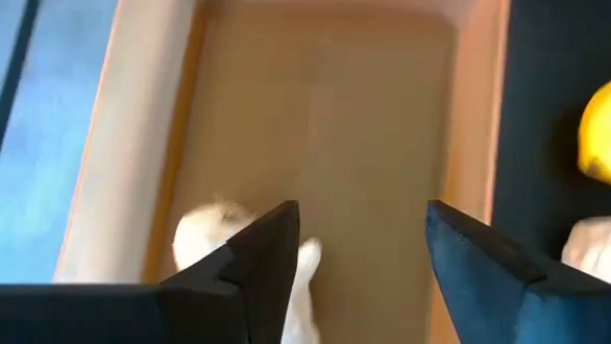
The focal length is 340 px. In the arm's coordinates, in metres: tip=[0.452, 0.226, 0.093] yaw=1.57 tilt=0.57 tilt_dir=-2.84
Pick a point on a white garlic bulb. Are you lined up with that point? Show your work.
White garlic bulb: at (203, 237)
Where the gripper would land: (383, 220)
Error right in the picture ~ -0.089 m
Error up in the picture ~ -0.008 m
Picture right, in the arm's axes = (cos(yaw), sin(yaw)) = (cos(1.57), sin(1.57)) = (0.001, 1.000)
Picture up, in the arm's axes = (-sin(yaw), cos(yaw)) = (-1.000, 0.001)
Move = error right * picture right + error up * picture up = -0.089 * (0.001, 1.000) + (-0.008) * (-1.000, 0.001) = (0.008, -0.089) m
Goal = tip + move = (0.452, 0.226) + (0.008, -0.089) = (0.460, 0.137) m
Distance to move = sqrt(0.008**2 + (-0.089)**2) = 0.089 m
Lined up (within 0.02 m)? 0.089 >= 0.02, so no
